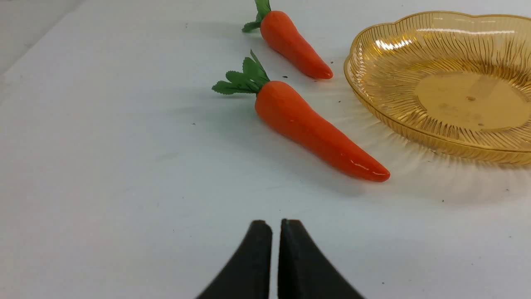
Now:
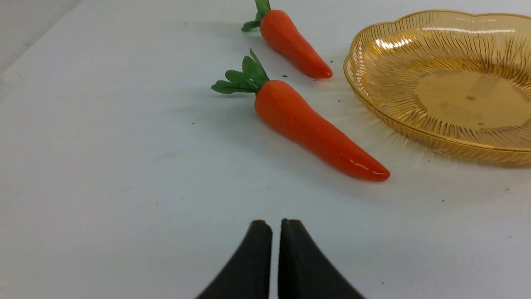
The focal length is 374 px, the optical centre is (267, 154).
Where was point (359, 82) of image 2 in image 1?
[359, 83]
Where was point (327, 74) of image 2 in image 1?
[328, 74]
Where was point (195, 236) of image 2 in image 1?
[196, 236]
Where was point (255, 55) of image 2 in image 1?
[256, 56]
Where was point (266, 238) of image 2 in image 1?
on the gripper
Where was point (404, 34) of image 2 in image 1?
[404, 35]
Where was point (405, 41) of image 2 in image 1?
[405, 42]
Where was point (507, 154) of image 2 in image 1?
[507, 154]
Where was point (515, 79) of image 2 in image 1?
[515, 80]
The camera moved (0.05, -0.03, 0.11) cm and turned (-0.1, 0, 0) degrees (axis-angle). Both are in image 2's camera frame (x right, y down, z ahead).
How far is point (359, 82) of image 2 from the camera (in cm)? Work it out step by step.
In image 1: (359, 83)
Lens distortion: small
With the camera's turn undone = (359, 83) rotated by (0.1, 0, 0) degrees = (359, 82)
Disparity in x = 359 - 359 = 0 px, too small to triangulate
Estimated depth ≈ 38.4 cm
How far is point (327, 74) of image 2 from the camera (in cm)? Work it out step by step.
In image 1: (328, 74)
Lens distortion: small
With the camera's turn undone = (328, 74) rotated by (0.1, 0, 0) degrees = (328, 73)
Disparity in x = 328 - 327 = 1 px, too small to triangulate
Estimated depth ≈ 40.9 cm
